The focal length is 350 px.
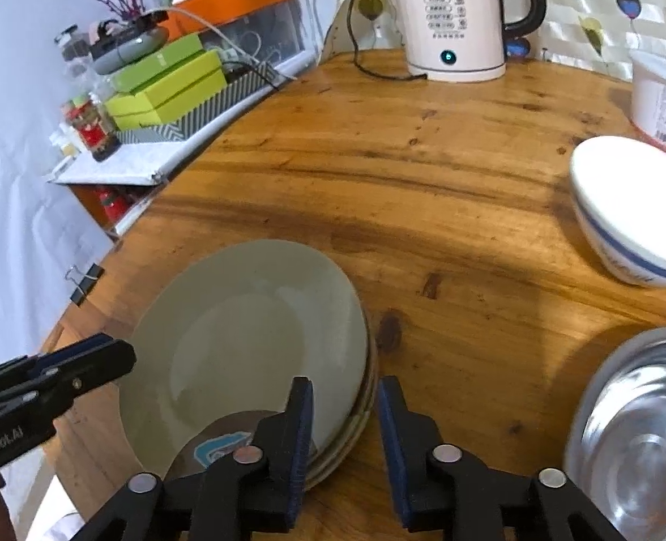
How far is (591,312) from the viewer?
0.526ft

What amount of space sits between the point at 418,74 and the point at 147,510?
514 mm

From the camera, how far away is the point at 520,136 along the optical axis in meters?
0.28

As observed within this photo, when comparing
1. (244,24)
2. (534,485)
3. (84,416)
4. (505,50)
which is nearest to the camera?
(534,485)

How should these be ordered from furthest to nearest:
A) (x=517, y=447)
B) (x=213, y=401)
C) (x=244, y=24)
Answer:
(x=244, y=24)
(x=213, y=401)
(x=517, y=447)

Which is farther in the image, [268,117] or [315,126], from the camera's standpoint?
[268,117]

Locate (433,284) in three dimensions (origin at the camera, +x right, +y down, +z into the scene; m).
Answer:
(0.060, 0.008, 0.203)

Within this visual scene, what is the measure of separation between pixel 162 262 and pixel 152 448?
18.7 centimetres

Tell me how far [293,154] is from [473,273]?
0.23 m

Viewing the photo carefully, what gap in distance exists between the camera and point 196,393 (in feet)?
0.56

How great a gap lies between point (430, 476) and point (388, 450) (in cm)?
1.9

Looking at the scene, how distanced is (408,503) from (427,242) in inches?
7.19

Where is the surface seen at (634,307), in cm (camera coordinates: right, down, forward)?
(18.3, 1.8, 15.2)

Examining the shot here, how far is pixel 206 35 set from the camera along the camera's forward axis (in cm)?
50.8

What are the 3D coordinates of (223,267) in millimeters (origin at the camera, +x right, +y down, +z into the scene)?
(-69, -2, 212)

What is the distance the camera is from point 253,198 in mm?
311

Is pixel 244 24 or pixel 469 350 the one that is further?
pixel 244 24

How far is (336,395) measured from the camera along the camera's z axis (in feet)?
0.46

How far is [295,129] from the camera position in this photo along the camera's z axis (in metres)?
0.39

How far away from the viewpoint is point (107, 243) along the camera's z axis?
3.399ft

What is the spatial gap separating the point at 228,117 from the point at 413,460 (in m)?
0.58

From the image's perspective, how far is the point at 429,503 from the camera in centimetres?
6.1

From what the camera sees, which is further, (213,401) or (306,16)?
(306,16)
